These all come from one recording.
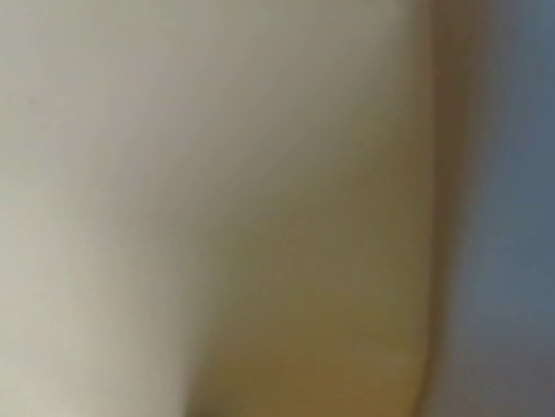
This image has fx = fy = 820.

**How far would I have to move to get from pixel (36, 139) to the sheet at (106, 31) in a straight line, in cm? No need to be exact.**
2 cm

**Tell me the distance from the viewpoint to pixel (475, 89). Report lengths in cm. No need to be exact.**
6 cm

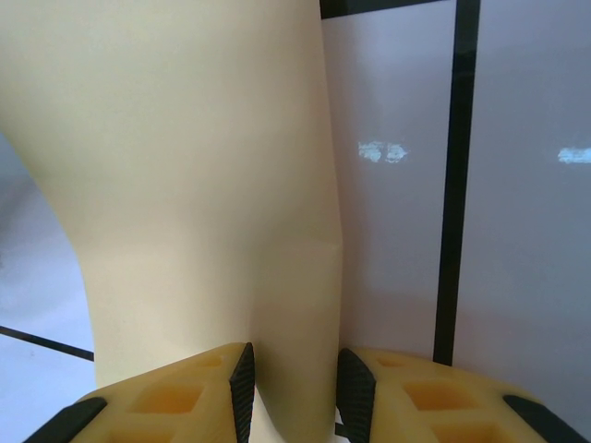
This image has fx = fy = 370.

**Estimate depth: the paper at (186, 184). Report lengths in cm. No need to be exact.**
9 cm

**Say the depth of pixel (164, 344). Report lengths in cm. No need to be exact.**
11 cm

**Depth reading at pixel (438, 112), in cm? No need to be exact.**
7 cm

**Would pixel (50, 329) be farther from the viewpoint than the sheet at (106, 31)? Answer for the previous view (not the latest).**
Yep

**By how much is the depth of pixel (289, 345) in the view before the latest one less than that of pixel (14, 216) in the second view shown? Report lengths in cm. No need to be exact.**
5 cm

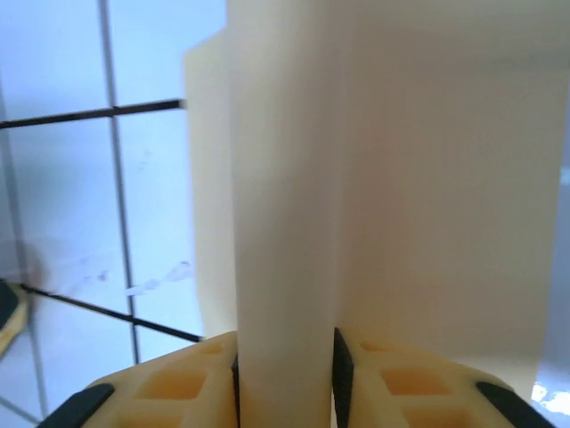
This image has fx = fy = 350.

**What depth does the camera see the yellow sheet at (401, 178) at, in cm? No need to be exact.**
11 cm

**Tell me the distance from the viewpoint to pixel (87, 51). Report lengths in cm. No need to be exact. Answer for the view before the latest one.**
9 cm

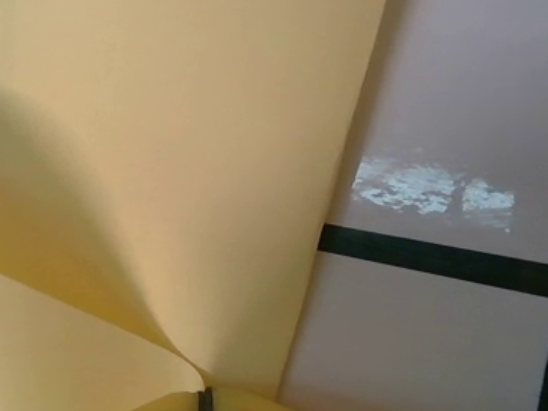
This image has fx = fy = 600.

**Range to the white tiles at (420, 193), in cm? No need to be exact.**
8 cm

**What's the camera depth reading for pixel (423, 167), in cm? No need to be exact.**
8 cm

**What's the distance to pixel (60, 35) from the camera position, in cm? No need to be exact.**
10 cm

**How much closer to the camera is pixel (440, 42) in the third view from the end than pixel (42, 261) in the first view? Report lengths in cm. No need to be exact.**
3 cm

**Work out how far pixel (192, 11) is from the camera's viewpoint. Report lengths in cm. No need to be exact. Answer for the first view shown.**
7 cm

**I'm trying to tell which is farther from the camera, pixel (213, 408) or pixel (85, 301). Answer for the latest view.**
Pixel (85, 301)

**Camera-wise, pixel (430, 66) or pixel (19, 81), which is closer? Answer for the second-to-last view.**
Pixel (430, 66)

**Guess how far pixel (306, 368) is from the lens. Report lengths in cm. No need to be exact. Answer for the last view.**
9 cm

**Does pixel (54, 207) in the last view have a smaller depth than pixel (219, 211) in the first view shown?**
Nope

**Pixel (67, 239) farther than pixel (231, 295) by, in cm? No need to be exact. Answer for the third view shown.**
5 cm

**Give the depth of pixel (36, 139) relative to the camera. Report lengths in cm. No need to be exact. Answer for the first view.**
9 cm

